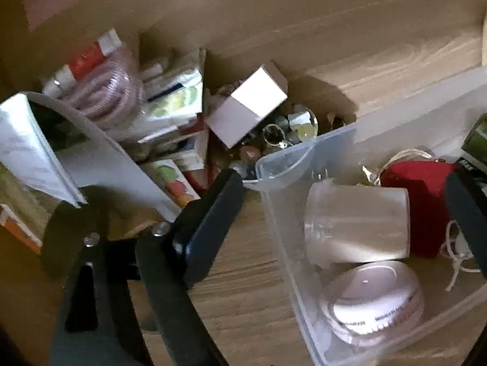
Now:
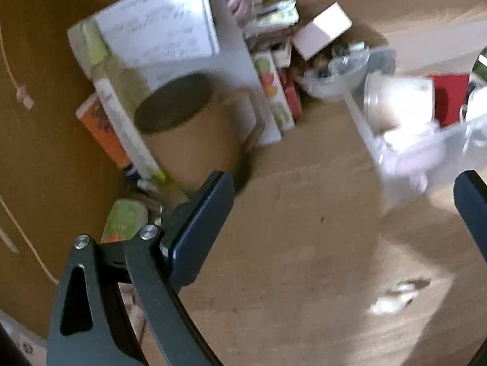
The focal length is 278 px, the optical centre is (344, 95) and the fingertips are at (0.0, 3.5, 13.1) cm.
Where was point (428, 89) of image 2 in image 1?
[400, 203]
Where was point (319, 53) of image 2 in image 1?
[247, 135]
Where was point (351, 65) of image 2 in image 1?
[289, 159]
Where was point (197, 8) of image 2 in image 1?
[39, 147]
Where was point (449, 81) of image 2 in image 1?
[431, 171]
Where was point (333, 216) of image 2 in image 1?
[285, 362]
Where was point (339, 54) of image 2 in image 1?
[273, 137]
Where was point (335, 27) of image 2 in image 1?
[265, 102]
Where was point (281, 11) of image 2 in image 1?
[183, 90]
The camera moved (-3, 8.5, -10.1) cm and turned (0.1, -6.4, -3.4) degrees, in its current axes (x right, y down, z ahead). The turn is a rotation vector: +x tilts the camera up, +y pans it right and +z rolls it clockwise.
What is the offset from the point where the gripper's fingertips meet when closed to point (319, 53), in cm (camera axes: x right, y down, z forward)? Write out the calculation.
Match in image 1: (247, 135)
Lens distortion: small
With the camera's turn undone = (247, 135) rotated by (-0.1, 6.4, 3.4) degrees = (279, 129)
Shift in y = 129 - 53 = 76 px
Pixels from centre = 129 - 95 = 34 px
Depth = (focal length * move down - pixels from centre * move ahead) / shift = (278 * 8.5 - 34 * (-10.1)) / 76 = (2363 - (-343.4)) / 76 = 2706.4 / 76 = 35.6 cm
Right of the camera = (x - centre x) * depth / focal length = (319 - 344) * 35.6 / 278 = -3.2 cm
Down from the camera = (y - centre y) * depth / focal length = (53 - 95) * 35.6 / 278 = -5.4 cm
From the fingertips = (right, down, depth) - fingertips = (-3.2, -5.4, 35.6) - (0.0, 3.5, 13.1) = (-3.2, -8.9, 22.5) cm
Between the fingers? no
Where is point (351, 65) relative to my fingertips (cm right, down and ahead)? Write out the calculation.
Match in image 1: (289, 159)
Lens distortion: small
With the camera's turn undone = (289, 159) rotated by (-0.1, 6.4, 3.4) degrees = (317, 156)
Shift in y = 156 - 65 = 91 px
Pixels from centre = 156 - 95 = 61 px
Depth = (focal length * move down - pixels from centre * move ahead) / shift = (278 * 8.5 - 61 * (-10.1)) / 91 = (2363 - (-616.1)) / 91 = 2979.1 / 91 = 32.7 cm
Right of the camera = (x - centre x) * depth / focal length = (351 - 344) * 32.7 / 278 = 0.8 cm
Down from the camera = (y - centre y) * depth / focal length = (65 - 95) * 32.7 / 278 = -3.5 cm
From the fingertips = (right, down, depth) - fingertips = (0.8, -3.5, 32.7) - (0.0, 3.5, 13.1) = (0.8, -7.0, 19.6) cm
Between the fingers? no
